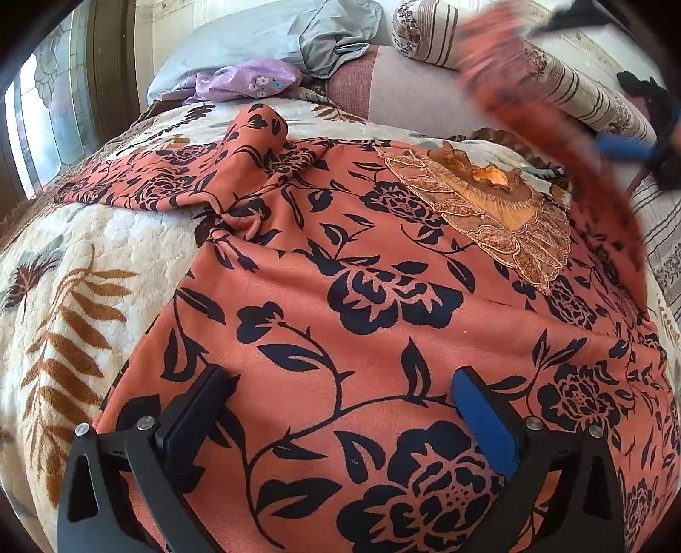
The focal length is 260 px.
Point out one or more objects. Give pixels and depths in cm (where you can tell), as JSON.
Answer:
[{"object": "lilac cloth", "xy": [247, 78], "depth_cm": 35.2}, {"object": "lace collar", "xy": [489, 212]}, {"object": "grey-blue cloth", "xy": [305, 38]}, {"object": "cream blanket", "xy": [84, 263]}, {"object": "orange garment", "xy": [362, 263]}, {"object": "window", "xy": [46, 111]}]

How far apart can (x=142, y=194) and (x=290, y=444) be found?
9.25 inches

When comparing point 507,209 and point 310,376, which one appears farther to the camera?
point 507,209

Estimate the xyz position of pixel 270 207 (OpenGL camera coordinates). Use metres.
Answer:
(-0.045, 0.055, -0.161)

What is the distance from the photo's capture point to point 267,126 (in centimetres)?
20.8

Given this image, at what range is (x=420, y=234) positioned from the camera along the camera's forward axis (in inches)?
7.03

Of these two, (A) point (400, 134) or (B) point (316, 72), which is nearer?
(A) point (400, 134)

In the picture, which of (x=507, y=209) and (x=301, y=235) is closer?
(x=301, y=235)

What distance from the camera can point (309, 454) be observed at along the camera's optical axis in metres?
0.082

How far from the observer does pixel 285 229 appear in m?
0.154

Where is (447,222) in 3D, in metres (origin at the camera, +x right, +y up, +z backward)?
(0.089, 0.057, -0.198)

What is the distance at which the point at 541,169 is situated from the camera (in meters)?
0.366

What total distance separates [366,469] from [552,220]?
1.104ft

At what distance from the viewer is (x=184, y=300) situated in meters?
0.117

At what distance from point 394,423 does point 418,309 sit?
54 millimetres

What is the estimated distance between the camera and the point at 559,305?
0.488 ft

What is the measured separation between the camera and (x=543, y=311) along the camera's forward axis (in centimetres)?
14.1

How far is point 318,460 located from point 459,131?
1.883 feet
